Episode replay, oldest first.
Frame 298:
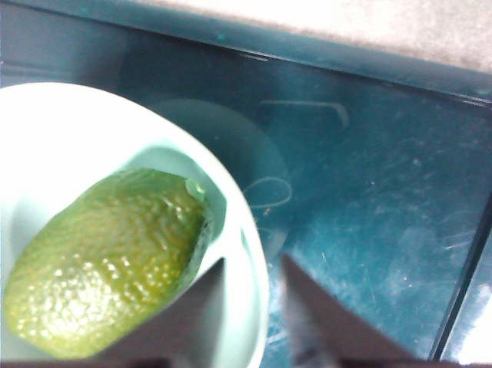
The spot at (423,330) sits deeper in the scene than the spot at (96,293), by 4.9 centimetres.
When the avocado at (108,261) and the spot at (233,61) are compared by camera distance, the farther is the spot at (233,61).
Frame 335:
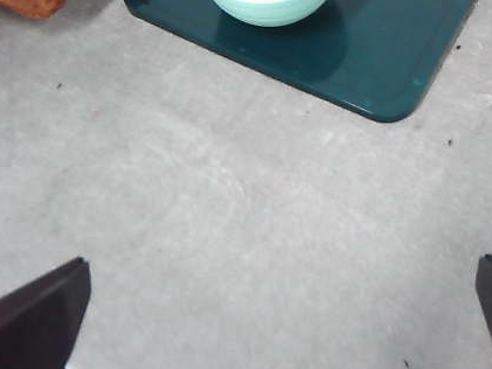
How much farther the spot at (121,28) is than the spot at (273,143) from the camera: 6.4 centimetres.
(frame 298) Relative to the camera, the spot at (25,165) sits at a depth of 13.5 centimetres.
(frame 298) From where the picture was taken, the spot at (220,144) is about 14.5 centimetres away.
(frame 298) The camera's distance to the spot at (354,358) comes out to 6.6 centimetres.
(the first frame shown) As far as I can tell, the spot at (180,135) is 9.7 centimetres from the camera.
